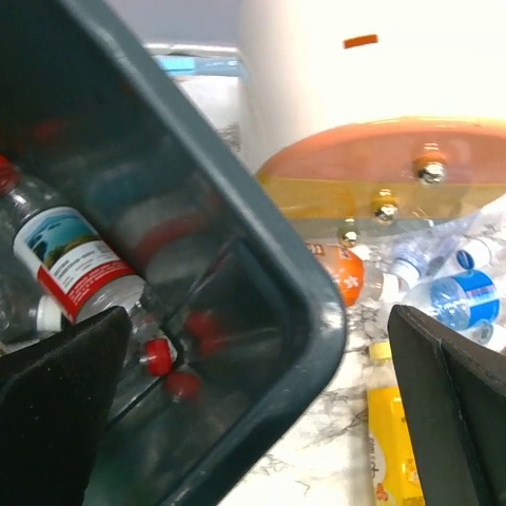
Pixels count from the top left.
If a flashlight at the marble at 311,471 were aimed straight at the yellow bottle at 392,463, which way across the photo would its beam point, left or right?
1: left
2: right
Answer:
2
To wedge a folded napkin into the gap between the marble at 311,471 and the yellow bottle at 392,463, which side of the marble at 311,471 should it go against, from the camera's view: right or left?
1: left
2: right
Answer:
2
